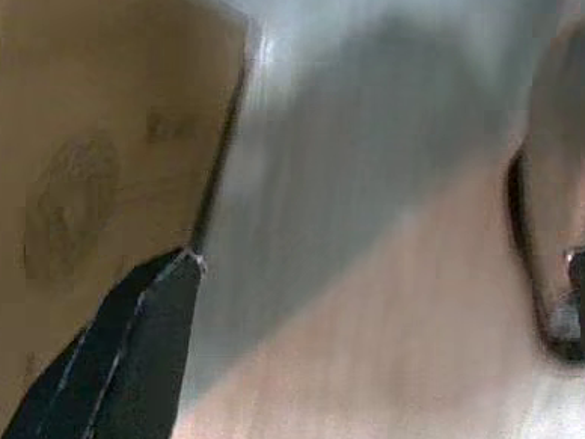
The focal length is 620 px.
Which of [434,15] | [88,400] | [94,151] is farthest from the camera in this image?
[434,15]

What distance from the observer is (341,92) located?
530 mm

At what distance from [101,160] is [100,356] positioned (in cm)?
21.9

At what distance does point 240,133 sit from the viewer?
55.1 cm

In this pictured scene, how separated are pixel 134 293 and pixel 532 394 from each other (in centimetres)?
52.5

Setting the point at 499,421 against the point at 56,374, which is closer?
the point at 56,374

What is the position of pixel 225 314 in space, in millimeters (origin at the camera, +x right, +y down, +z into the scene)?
(-62, 89, 581)

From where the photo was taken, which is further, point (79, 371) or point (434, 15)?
point (434, 15)

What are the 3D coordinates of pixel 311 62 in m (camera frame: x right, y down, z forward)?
(0.017, -0.136, 0.529)

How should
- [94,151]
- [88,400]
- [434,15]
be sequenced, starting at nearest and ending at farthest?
1. [88,400]
2. [94,151]
3. [434,15]

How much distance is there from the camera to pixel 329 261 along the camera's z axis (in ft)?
1.854

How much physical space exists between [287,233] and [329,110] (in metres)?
0.117

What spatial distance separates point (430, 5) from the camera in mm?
505

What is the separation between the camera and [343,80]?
528 millimetres

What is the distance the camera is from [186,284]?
0.347 ft

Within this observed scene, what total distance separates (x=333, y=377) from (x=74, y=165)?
38.5 centimetres

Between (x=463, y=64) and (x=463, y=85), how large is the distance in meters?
0.018

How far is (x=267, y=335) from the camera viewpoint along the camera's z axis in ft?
1.898

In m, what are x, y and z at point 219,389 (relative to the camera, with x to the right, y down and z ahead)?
(-0.069, 0.162, 0.592)

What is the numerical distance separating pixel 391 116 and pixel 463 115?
62 mm

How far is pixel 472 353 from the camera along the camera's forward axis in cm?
55.2

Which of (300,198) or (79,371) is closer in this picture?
(79,371)

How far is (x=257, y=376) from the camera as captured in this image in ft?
1.925
